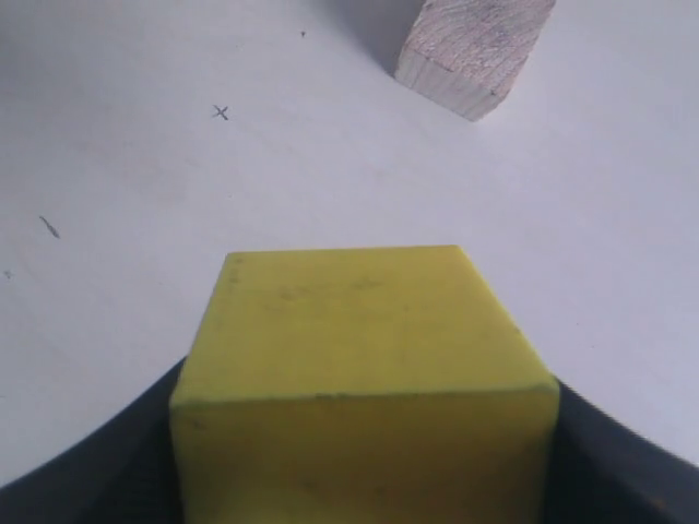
Query: Now determine: the surface at (505, 271) or the surface at (618, 457), which is farther from the camera?
Result: The surface at (505, 271)
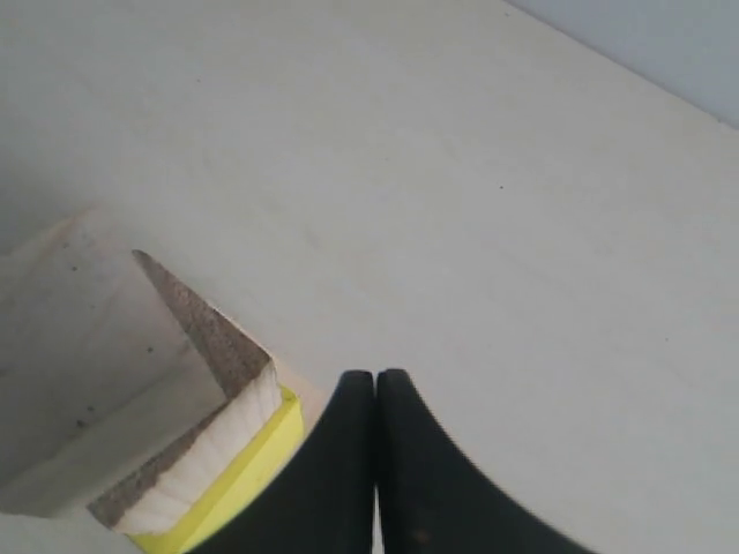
Query: Now determine: the surface at (236, 456) or the surface at (394, 465), which is farther from the camera?
Result: The surface at (236, 456)
